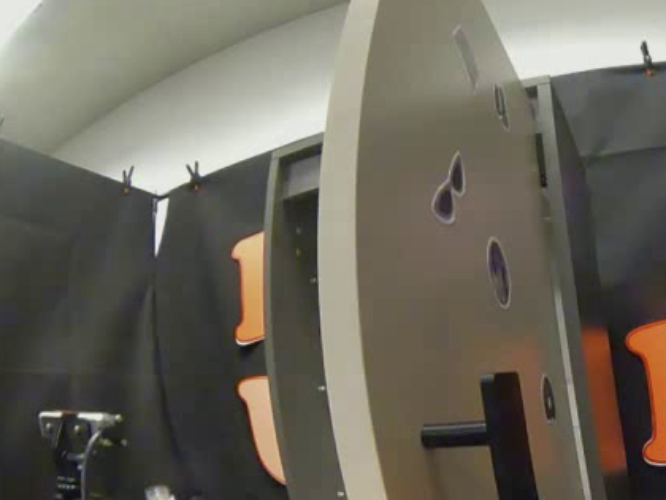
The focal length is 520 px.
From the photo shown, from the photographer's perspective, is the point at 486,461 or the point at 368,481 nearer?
the point at 368,481

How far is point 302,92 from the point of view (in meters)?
1.633

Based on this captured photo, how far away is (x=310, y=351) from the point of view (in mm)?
746

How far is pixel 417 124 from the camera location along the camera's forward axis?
230 mm

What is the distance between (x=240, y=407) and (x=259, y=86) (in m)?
1.270

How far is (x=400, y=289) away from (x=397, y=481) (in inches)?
3.06

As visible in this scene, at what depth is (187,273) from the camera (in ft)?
3.782

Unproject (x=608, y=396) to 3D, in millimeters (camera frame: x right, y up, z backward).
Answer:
(302, -189, -486)

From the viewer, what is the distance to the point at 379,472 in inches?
5.68

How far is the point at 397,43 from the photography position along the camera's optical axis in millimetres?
220

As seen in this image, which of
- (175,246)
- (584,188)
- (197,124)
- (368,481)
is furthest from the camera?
(197,124)

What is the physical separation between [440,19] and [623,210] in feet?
2.007

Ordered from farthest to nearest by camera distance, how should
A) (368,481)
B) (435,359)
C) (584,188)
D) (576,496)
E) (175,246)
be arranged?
1. (175,246)
2. (584,188)
3. (576,496)
4. (435,359)
5. (368,481)

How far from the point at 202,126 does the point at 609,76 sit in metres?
1.440

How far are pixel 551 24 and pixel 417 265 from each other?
137.9cm

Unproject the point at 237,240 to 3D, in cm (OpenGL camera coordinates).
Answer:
(-21.8, 2.9, -112.4)

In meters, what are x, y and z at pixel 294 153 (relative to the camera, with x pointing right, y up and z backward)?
(-0.064, 0.149, -0.712)

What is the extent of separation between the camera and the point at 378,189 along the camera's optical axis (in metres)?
0.188

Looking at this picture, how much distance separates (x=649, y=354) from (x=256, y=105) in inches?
60.26

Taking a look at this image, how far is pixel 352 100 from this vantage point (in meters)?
0.189

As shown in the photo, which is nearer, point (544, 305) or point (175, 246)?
point (544, 305)

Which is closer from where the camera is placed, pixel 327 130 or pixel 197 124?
pixel 327 130

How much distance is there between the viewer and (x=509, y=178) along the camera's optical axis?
0.366 metres
